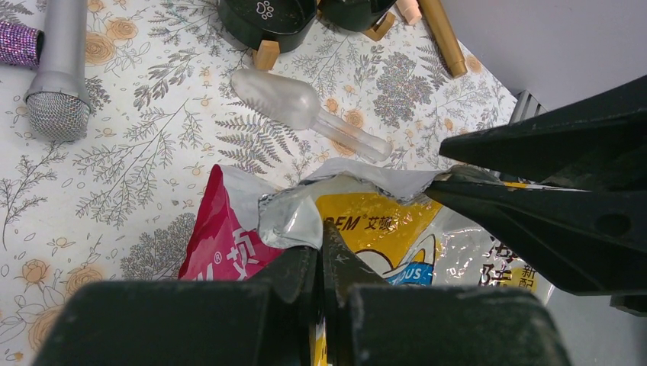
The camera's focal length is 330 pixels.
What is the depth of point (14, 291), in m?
0.276
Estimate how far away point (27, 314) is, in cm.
27.6
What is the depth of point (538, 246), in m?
0.145
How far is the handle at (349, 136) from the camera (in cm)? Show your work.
True size ≈ 11.1 cm
Endpoints: (316, 119), (388, 156)
Apparent size = sqrt((388 - 316)^2 + (156 - 119)^2) = 81 px
Distance from the camera = focal length * true size / apparent size = 330 * 11.1 / 81 = 45.2 cm
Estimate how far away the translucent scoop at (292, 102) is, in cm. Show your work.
True size ≈ 23.2 cm
Endpoints: (232, 74), (391, 148)
Apparent size = sqrt((391 - 232)^2 + (148 - 74)^2) = 175 px
Distance from the camera = focal length * true size / apparent size = 330 * 23.2 / 175 = 43.7 cm
